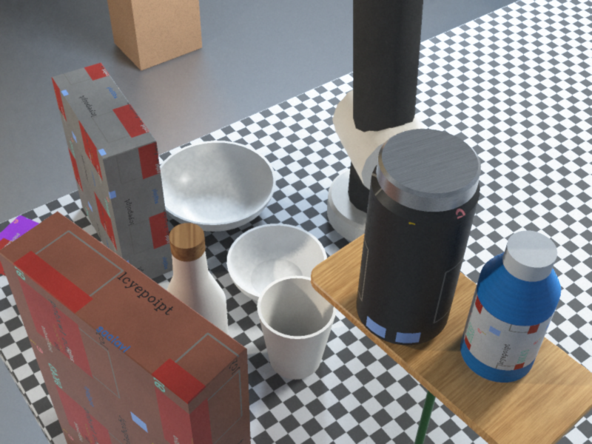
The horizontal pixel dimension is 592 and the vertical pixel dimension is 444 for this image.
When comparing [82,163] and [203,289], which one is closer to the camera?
[203,289]

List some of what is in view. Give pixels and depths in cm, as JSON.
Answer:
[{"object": "jar", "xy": [416, 234], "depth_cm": 48.8}, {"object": "bowl", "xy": [217, 185], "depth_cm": 107.7}]

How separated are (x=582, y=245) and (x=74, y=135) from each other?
624 millimetres

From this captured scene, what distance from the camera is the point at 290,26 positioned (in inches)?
96.47

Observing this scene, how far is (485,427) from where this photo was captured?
0.532 metres

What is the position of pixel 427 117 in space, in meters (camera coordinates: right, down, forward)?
(0.190, -0.151, 1.190)

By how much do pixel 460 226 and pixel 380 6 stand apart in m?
0.366

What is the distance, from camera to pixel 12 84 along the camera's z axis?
2228 mm

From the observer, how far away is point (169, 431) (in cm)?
57.8

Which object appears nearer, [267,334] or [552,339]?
[267,334]

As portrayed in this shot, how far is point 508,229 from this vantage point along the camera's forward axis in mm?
1040

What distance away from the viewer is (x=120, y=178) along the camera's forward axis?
0.842 m

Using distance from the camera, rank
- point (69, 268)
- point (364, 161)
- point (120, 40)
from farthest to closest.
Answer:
point (120, 40), point (364, 161), point (69, 268)

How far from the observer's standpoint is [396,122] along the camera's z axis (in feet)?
2.951

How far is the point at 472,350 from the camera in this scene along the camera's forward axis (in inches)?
21.69

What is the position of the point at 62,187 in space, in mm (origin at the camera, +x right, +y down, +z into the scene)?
(-555, -82, 1958)

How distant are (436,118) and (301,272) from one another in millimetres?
357
